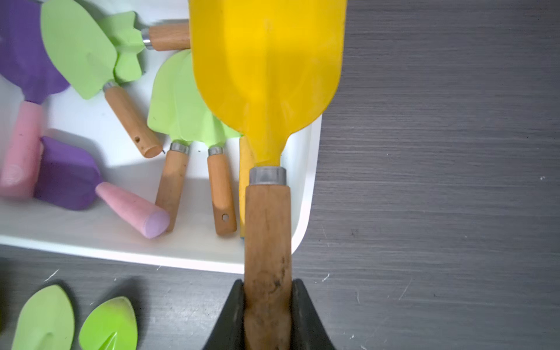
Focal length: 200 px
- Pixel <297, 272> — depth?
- 23.3 cm
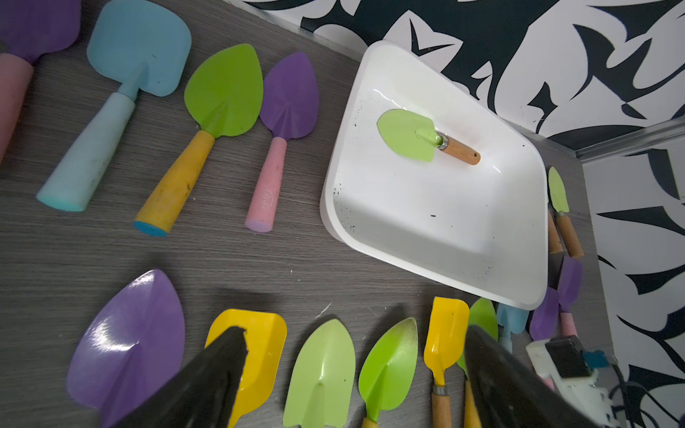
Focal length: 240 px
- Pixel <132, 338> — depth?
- 19.4 cm
